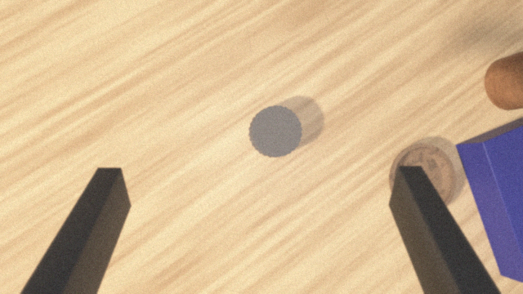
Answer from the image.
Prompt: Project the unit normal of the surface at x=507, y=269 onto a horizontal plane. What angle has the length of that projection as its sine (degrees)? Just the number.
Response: 90

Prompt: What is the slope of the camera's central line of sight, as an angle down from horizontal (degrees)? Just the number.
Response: 78

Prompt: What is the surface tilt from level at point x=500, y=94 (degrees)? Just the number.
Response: 90

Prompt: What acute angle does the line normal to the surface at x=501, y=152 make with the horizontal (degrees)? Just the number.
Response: 90

